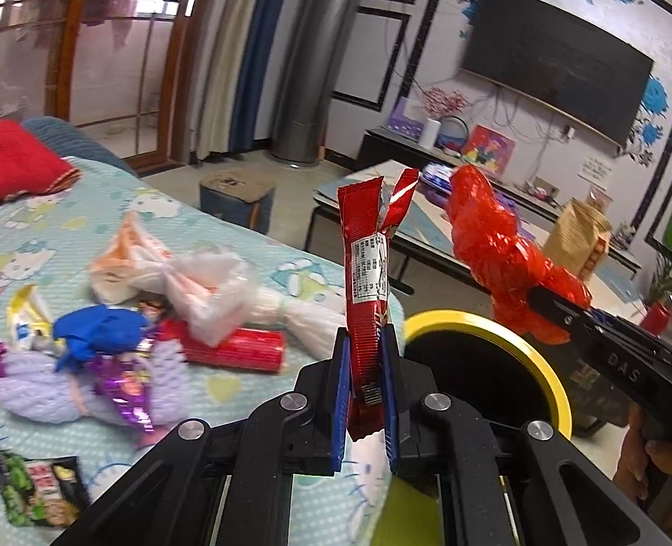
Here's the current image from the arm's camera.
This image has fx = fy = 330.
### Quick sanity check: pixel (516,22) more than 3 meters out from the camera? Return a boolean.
False

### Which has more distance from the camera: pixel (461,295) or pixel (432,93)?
Pixel (432,93).

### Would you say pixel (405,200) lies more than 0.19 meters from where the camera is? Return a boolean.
False

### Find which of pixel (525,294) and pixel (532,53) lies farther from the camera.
Pixel (532,53).

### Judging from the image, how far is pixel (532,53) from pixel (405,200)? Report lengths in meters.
2.26 meters.

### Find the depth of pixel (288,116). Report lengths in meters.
2.20 meters.

